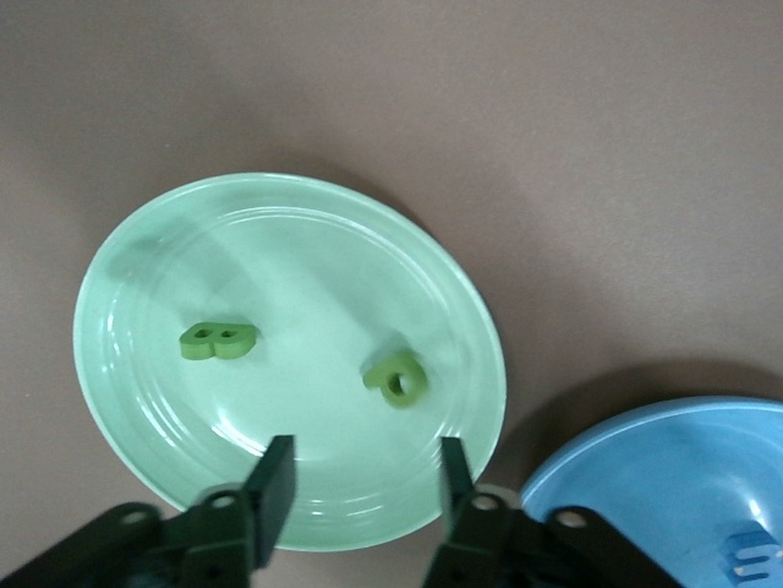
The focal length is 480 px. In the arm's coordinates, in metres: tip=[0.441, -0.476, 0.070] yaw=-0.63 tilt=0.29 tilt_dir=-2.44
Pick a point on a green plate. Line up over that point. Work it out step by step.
Green plate: at (340, 284)
Going straight down, the gripper lands at: (382, 381)
Offset right in the image ≈ -0.018 m
Offset up in the image ≈ 0.045 m
Image right, in the arm's axes = (cos(yaw), sin(yaw)) = (cos(-0.63), sin(-0.63)) = (0.808, -0.589)
Image up, in the arm's axes = (-sin(yaw), cos(yaw)) = (0.589, 0.808)
Move = offset right × image right + offset up × image up = -0.018 × (0.808, -0.589) + 0.045 × (0.589, 0.808) = (0.012, 0.047) m
Goal = tip + move = (0.441, -0.476) + (0.012, 0.047) = (0.453, -0.429) m
Length of the move = √(0.012² + 0.047²) = 0.049 m
Lined up before moving (within 0.02 m)? 0.049 ≥ 0.02, so no
